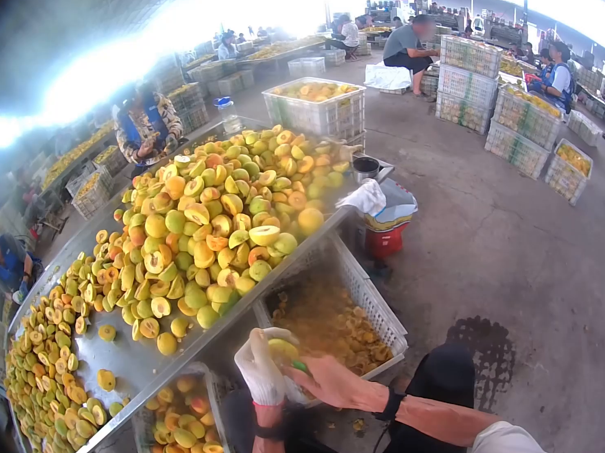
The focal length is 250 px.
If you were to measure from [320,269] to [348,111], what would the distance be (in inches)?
33.91

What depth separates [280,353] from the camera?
35.2 centimetres

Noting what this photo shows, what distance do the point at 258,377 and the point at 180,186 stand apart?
1.996 feet

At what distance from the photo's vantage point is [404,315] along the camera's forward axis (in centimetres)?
99.5

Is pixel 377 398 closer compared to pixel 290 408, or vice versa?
pixel 377 398

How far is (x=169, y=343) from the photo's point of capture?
552 millimetres

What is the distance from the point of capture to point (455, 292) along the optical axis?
0.96 meters

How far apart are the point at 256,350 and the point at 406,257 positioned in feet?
3.42

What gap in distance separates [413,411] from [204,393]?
585 millimetres

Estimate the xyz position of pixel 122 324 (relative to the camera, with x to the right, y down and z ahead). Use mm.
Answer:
(-591, 309, 610)

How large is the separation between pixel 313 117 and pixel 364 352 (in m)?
1.06

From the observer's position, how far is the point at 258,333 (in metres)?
0.33

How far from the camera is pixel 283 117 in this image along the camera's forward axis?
4.683 feet

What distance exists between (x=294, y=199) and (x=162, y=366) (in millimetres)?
652

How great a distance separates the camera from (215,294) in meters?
0.57

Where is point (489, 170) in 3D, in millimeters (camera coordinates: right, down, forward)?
(1502, -468, 1588)

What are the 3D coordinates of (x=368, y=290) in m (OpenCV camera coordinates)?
(0.211, 0.207, 0.774)

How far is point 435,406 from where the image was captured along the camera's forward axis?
0.871 feet

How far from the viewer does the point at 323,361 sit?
1.175 ft
